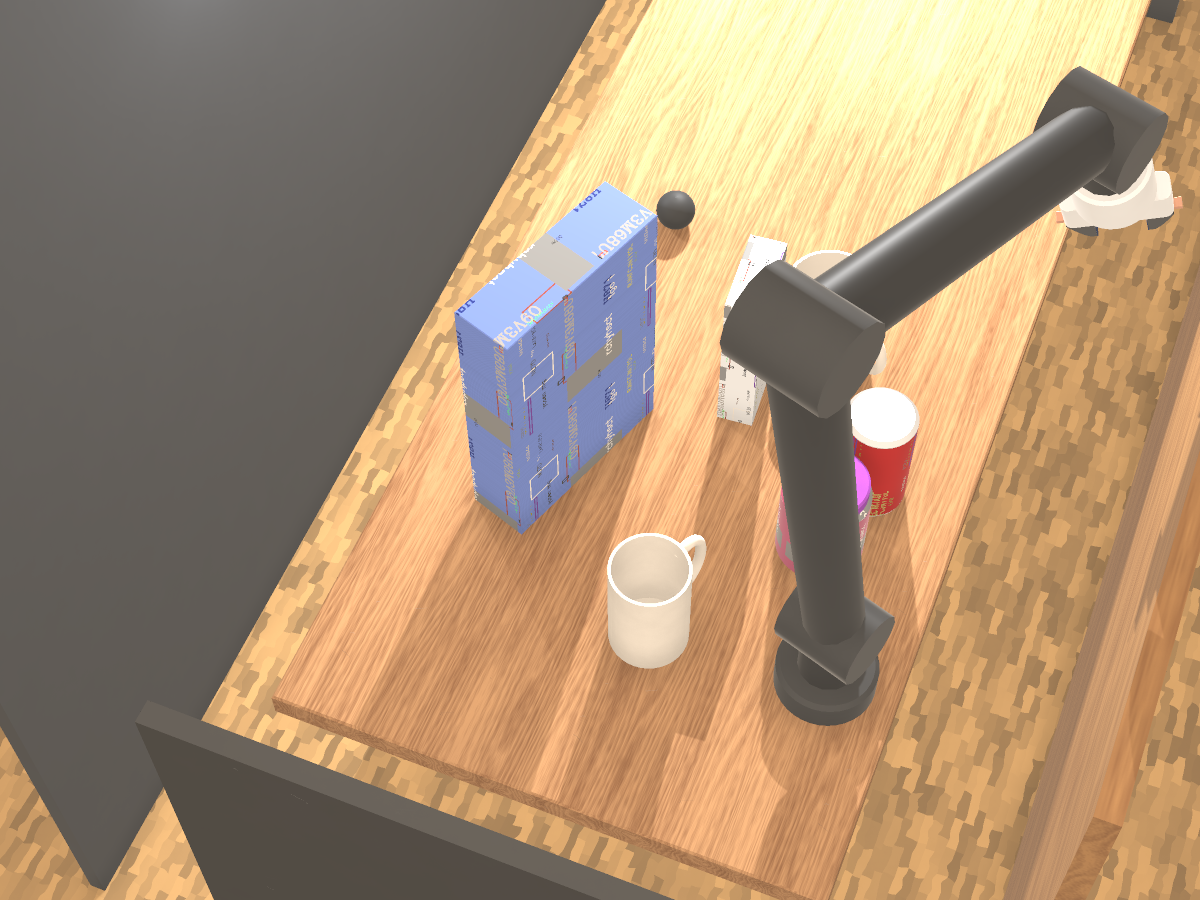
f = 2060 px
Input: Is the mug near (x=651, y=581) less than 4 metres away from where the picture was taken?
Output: Yes
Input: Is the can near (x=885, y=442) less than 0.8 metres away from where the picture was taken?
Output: No
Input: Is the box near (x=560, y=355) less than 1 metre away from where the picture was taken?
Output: No
